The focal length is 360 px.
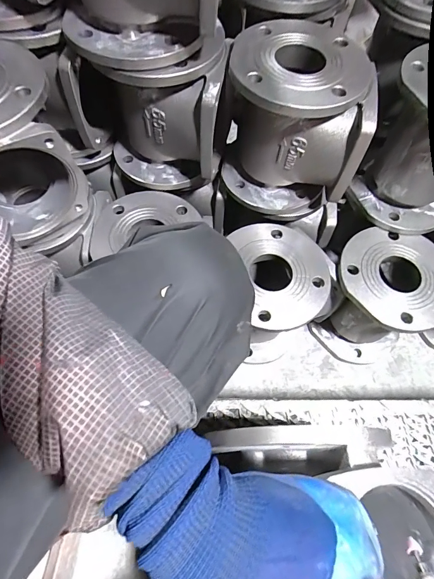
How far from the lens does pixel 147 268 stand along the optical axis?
0.881ft

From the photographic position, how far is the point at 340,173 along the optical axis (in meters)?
0.496

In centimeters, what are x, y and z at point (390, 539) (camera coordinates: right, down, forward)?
(14.8, 21.4, 30.6)

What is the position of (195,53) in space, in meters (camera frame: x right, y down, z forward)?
(-0.027, -0.288, 0.436)

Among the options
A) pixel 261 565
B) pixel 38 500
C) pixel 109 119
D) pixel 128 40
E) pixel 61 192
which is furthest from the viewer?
pixel 109 119

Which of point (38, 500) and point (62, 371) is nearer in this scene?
point (62, 371)

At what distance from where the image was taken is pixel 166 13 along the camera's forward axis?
40.3 cm

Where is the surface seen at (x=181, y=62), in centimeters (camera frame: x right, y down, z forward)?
(-4.2, -27.3, 43.0)

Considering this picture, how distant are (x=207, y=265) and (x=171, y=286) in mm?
32

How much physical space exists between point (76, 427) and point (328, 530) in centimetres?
13.5

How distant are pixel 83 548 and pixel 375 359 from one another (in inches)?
22.98

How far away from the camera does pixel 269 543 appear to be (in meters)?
0.171

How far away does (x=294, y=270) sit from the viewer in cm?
53.9

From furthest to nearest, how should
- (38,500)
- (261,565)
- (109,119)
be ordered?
(109,119) → (38,500) → (261,565)

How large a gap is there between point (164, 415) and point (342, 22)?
61.5cm

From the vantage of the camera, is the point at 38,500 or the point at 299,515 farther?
the point at 38,500

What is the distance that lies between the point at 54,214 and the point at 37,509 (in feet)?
1.252

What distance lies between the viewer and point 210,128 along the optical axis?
479 millimetres

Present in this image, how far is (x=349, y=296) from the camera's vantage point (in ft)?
1.763

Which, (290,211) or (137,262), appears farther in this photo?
(290,211)

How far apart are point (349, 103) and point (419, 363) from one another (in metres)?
0.505

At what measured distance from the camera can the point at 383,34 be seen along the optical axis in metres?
0.570

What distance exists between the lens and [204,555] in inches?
6.58
